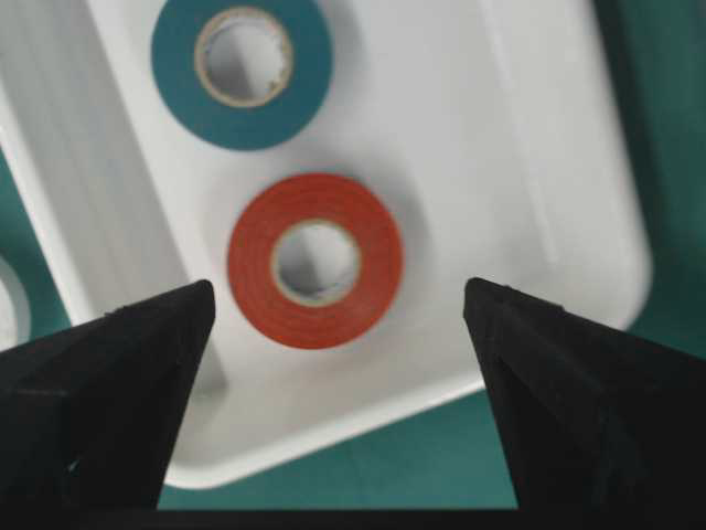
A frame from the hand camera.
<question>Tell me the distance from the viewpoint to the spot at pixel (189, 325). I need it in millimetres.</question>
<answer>139</answer>
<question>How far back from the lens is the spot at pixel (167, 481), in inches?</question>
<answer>11.2</answer>
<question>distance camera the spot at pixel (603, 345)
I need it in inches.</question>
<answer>4.2</answer>
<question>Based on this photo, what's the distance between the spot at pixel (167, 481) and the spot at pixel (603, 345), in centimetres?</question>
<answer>22.2</answer>
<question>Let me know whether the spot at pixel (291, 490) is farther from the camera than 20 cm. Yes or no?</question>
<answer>yes</answer>
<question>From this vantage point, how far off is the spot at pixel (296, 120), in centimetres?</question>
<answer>28.8</answer>
